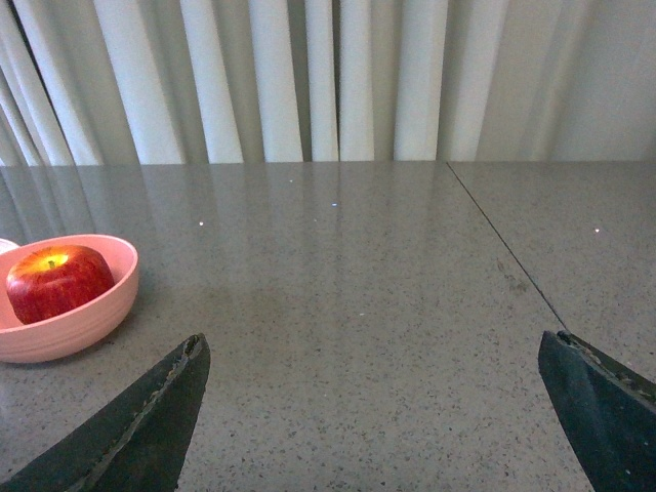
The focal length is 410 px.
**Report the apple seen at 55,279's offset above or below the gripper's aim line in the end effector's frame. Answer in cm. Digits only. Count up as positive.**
-10.4

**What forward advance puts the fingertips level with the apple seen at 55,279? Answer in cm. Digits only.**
18.1

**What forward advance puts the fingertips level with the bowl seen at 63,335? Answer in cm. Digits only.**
13.9

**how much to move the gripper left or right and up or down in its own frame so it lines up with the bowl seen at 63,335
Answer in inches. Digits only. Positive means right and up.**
-7.7, -4.9

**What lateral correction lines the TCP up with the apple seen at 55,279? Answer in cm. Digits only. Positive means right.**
-21.7

